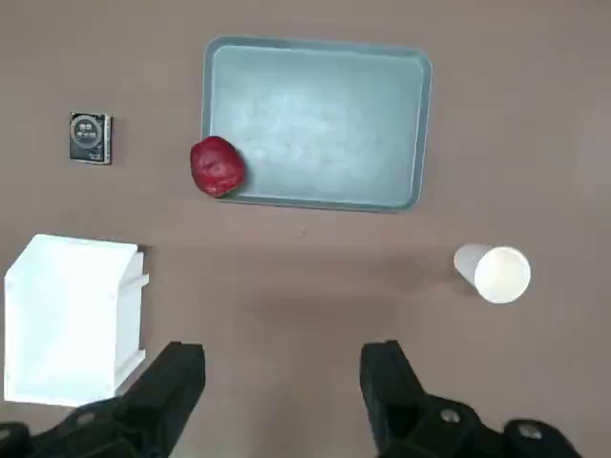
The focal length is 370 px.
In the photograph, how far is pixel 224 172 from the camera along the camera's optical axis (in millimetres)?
526

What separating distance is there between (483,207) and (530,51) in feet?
0.820

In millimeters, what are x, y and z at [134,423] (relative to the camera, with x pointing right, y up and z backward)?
(-44, -48, -93)

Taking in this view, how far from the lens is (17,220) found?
23.61 inches

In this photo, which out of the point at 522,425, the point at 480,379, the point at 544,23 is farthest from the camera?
the point at 480,379

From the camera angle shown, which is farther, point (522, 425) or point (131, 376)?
point (131, 376)

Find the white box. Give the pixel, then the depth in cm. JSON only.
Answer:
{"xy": [73, 315], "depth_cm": 56.6}

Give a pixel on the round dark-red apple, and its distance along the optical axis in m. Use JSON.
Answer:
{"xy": [219, 165], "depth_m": 0.523}

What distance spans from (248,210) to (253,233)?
0.125 ft

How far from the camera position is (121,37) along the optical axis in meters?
0.562

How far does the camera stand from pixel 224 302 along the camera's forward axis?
620mm

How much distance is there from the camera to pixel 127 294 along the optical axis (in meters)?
0.542

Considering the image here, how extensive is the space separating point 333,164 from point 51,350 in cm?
53.2

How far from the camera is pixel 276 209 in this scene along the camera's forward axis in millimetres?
599

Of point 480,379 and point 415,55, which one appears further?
point 480,379

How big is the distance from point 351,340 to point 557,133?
47.3 centimetres

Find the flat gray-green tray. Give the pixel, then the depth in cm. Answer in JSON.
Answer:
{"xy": [326, 115], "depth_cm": 57.8}

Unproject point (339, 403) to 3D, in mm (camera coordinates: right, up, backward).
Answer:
(54, -299, -646)

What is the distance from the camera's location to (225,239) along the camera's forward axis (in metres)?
0.605

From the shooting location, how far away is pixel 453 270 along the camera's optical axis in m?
0.614
